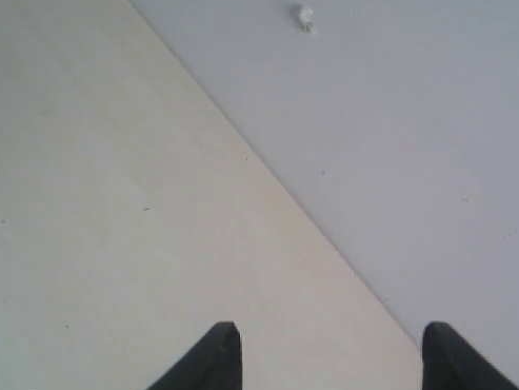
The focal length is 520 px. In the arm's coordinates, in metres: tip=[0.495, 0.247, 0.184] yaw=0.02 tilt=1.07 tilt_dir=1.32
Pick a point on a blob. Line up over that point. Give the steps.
Blob: pixel (304, 17)
Where the gripper would land: below the image
Gap right in the image ≈ 0.028 m
Gap up in the image ≈ 0.295 m
Image right, in the arm's axes = (cos(yaw), sin(yaw)) = (cos(0.02), sin(0.02)) = (1.000, 0.020)
Image up, in the arm's axes = (-sin(yaw), cos(yaw)) = (-0.020, 1.000)
Move = gap right · image right + gap up · image up = 0.028 · (1.000, 0.020) + 0.295 · (-0.020, 1.000) = (0.022, 0.296) m
Goal = tip + move = (0.495, 0.247) + (0.022, 0.296) = (0.517, 0.543) m
Length of the move = √(0.022² + 0.296²) = 0.297 m
Lined up before the move (within 0.02 m)? 0.297 ≥ 0.02, so no
